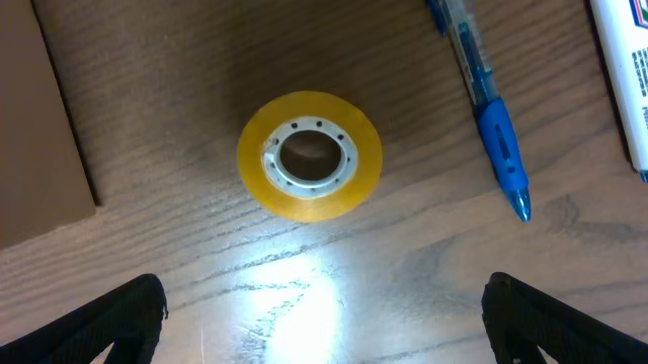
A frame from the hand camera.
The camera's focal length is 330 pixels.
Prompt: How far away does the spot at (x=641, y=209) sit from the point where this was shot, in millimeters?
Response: The spot at (x=641, y=209) sits about 152 mm away.

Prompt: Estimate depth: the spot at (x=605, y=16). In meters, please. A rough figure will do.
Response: Depth: 0.13 m.

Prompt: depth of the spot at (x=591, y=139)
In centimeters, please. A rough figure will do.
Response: Looks like 15 cm.

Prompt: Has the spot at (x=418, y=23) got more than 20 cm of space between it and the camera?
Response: No

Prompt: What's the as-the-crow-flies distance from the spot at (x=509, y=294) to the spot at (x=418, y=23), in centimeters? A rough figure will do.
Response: My estimate is 11 cm.

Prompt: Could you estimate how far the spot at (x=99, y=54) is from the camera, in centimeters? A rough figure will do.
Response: 14 cm or so.

